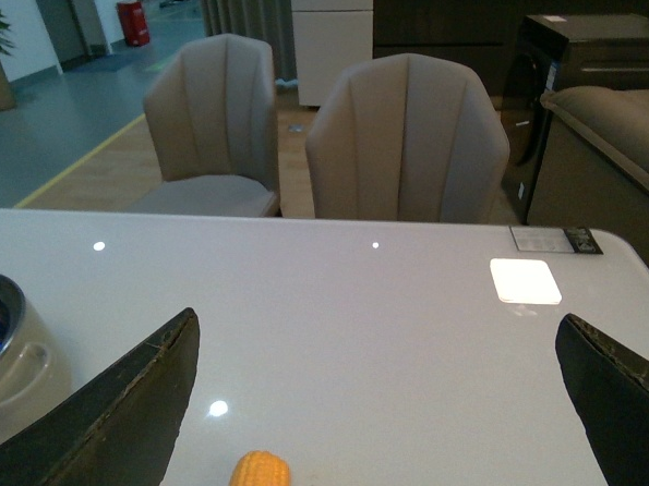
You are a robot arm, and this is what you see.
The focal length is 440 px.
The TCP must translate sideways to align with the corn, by 76 mm to the left.
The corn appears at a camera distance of 356 mm.
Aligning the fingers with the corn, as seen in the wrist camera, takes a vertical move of 280 mm down.
